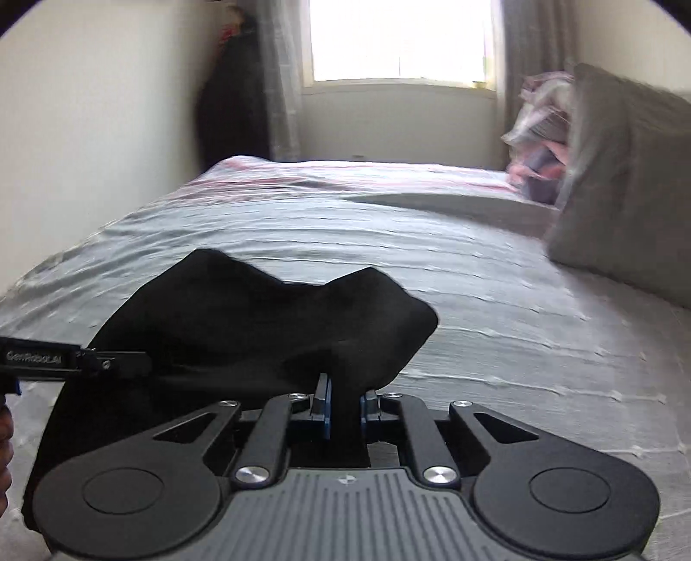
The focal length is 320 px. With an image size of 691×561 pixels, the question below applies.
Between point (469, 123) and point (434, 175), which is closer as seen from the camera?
point (434, 175)

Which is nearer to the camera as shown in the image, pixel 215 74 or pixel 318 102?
pixel 215 74

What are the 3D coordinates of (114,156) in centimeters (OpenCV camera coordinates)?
(-126.9, -79.2, 123.8)

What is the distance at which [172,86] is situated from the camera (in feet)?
4.83

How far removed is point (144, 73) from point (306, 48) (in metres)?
1.23

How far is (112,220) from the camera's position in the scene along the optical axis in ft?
4.35

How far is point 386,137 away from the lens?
2.11m

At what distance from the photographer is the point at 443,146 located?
2.06 m

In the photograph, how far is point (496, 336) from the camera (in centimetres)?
33.0

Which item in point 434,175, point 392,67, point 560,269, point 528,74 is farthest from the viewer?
point 392,67

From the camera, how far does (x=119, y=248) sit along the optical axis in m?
0.71

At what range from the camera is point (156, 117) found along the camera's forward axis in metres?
1.45

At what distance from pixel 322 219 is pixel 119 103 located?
1.52 m

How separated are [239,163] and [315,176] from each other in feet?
1.62

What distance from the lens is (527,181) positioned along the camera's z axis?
0.68 metres

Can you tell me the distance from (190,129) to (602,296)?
2.37 m

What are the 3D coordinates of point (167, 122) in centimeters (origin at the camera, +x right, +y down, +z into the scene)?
(-116.1, -114.8, 155.4)

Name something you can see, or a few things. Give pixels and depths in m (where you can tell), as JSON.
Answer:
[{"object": "pillow", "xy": [626, 194]}, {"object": "bed", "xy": [475, 276], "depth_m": 0.455}]
